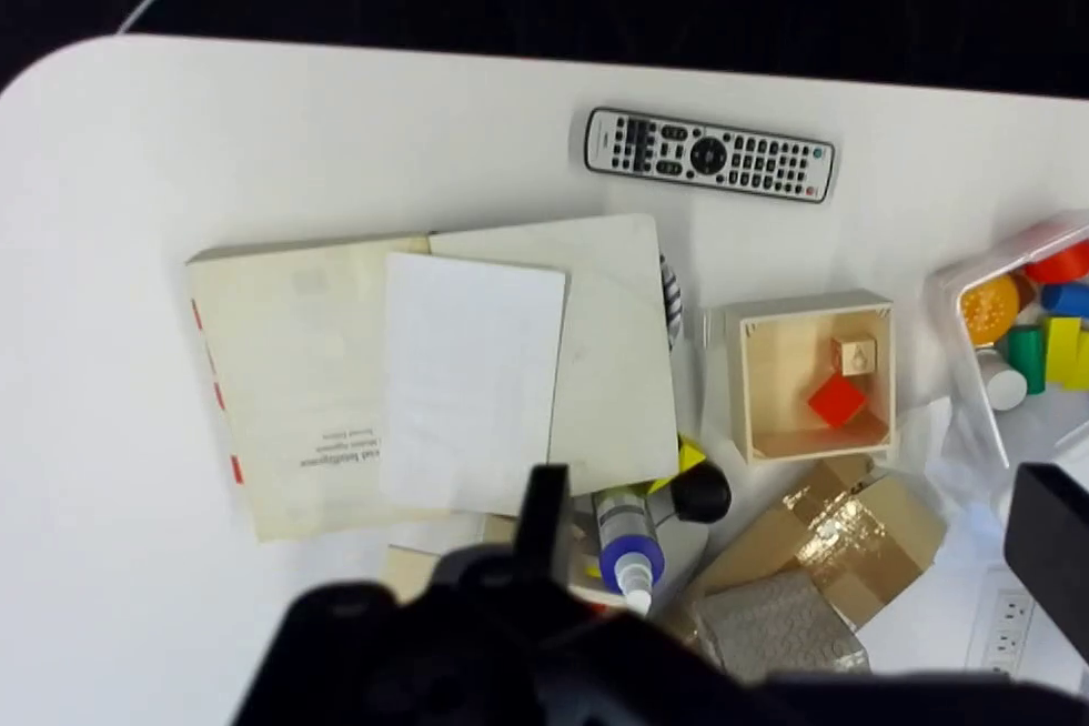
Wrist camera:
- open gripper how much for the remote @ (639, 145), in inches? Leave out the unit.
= 2.0
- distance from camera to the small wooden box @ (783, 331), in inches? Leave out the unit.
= 28.9
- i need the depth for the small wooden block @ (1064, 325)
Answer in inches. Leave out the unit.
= 29.0
